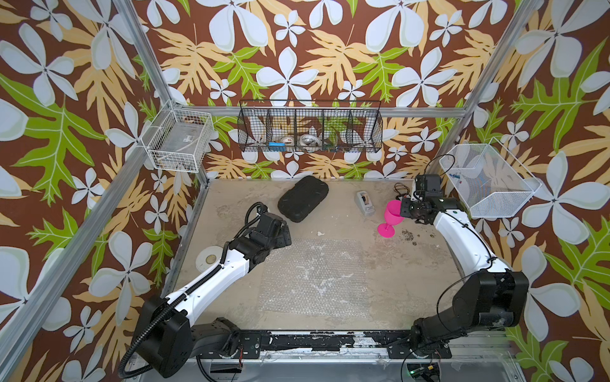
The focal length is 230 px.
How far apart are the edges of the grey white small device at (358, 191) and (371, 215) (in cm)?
12.8
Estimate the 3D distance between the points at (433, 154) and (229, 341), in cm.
115.8
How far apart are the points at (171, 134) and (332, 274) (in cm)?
82.3
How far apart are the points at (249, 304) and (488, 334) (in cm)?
82.6
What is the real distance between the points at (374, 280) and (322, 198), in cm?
43.5
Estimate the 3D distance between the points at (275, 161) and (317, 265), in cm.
56.4
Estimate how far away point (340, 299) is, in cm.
85.0
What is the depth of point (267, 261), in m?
0.94
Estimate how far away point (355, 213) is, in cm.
110.2
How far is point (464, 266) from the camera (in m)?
0.50
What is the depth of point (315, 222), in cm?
107.9
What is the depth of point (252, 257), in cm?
56.6
